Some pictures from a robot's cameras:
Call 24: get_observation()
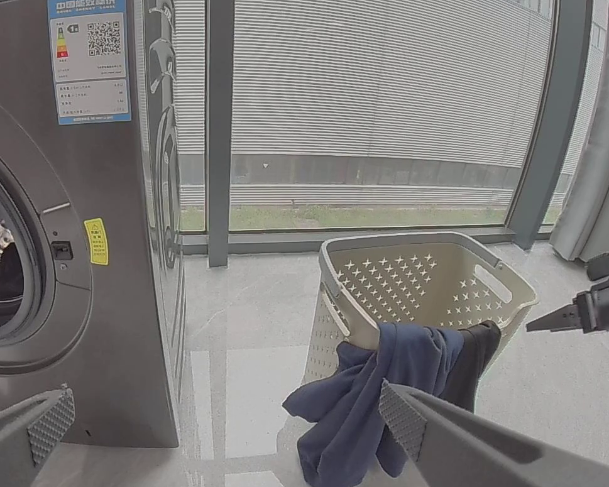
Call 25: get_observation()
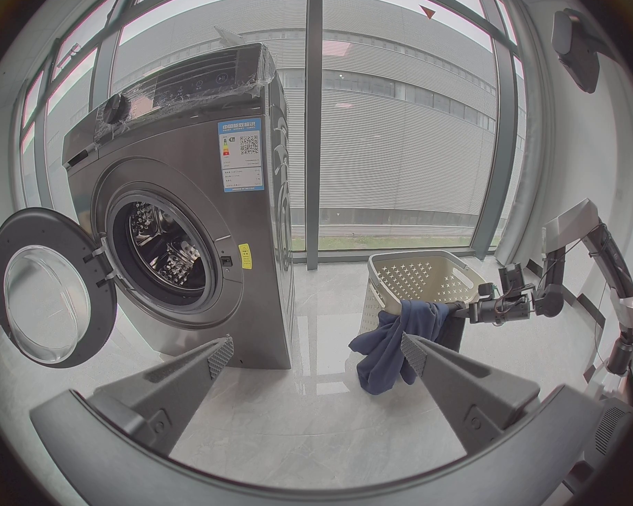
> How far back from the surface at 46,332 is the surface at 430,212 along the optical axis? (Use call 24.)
1127 mm
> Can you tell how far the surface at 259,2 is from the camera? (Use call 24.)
825 mm
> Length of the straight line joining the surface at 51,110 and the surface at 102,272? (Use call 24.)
173 mm
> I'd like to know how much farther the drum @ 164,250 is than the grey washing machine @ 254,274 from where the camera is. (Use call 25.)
235 mm
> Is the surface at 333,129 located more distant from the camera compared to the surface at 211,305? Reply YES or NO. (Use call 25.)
YES
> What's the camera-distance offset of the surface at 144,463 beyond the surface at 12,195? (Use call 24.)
258 mm
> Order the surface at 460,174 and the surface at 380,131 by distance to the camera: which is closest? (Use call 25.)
the surface at 380,131
